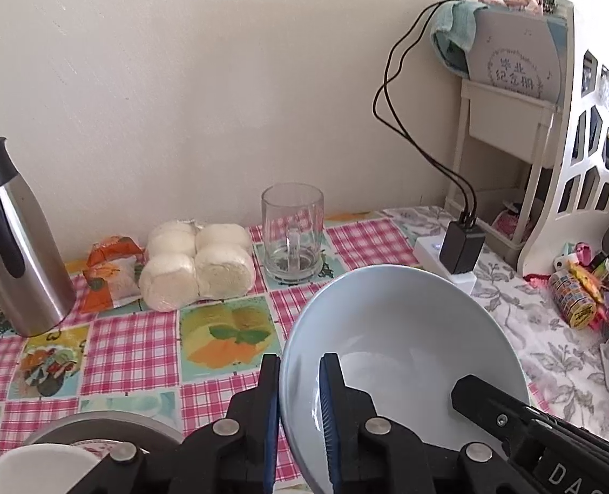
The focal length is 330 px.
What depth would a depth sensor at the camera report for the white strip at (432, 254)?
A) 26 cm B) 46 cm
B
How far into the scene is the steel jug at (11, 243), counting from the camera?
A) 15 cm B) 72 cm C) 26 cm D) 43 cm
C
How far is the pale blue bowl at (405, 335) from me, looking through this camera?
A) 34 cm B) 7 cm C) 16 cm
C
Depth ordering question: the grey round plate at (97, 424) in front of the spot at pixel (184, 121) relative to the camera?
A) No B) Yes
B
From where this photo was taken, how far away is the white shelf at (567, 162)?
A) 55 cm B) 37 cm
B
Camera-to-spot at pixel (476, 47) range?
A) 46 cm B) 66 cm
A
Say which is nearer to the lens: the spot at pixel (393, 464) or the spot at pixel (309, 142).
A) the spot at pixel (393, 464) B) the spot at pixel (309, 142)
A
